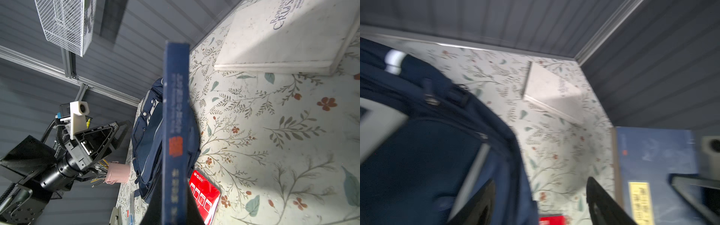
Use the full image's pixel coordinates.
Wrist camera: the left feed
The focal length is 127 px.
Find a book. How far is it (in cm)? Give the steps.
Position in the image: (176, 116)
Endpoints: (162, 133), (188, 133)
Size in pixels = 188 - 162 = 26 px
True size ≈ 1.1 cm
Distance from the camera = focal length × true size / size in pixels = 127 × 1.1 / 26 = 5.4 cm
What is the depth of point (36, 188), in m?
0.260
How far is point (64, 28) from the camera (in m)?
0.384
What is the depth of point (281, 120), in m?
0.199
